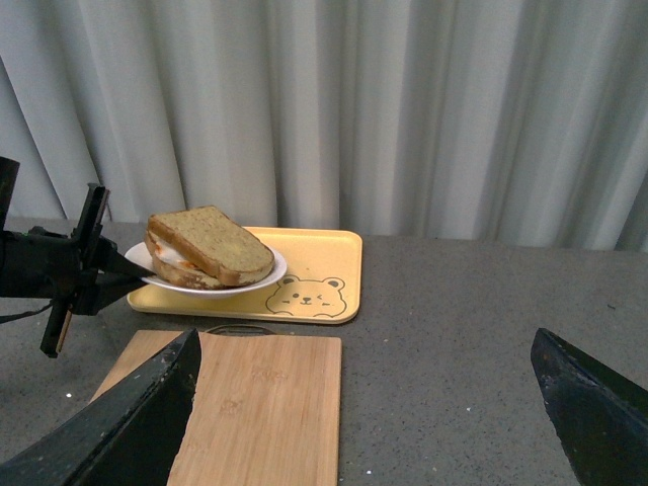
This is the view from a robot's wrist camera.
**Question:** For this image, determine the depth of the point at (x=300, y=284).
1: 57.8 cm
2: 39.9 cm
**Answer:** 1

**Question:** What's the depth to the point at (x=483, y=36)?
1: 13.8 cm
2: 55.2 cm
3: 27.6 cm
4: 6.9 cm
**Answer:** 2

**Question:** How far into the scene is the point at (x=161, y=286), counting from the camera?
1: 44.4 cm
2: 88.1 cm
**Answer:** 1

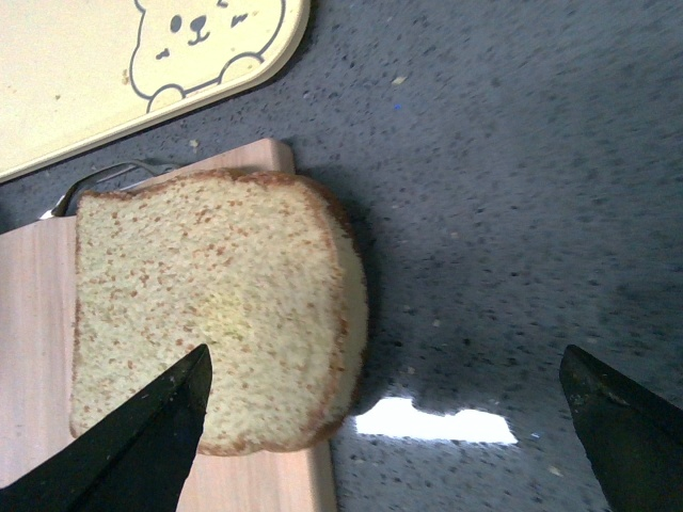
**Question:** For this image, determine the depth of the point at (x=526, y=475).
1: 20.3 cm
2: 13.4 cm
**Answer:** 2

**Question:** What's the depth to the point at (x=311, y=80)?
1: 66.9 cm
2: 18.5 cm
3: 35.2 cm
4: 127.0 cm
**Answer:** 2

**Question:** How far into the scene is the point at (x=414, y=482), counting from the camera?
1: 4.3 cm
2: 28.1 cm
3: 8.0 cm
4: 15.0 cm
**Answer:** 4

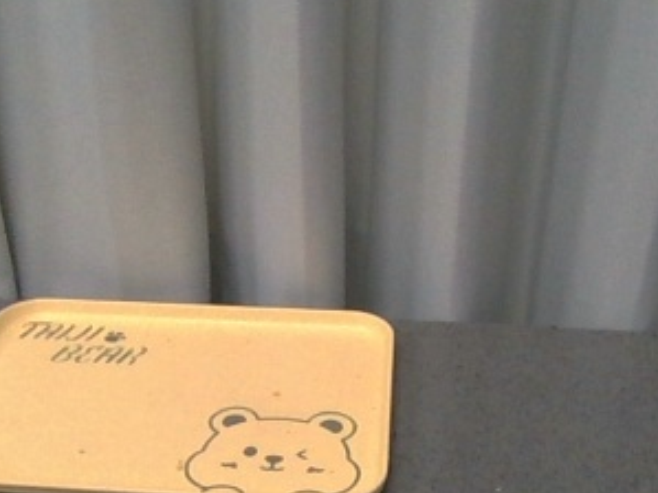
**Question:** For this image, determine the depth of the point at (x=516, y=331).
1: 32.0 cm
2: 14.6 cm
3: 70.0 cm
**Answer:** 3

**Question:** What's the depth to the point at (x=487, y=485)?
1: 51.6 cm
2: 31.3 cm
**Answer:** 1

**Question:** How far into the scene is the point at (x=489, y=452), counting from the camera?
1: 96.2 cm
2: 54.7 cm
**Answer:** 2

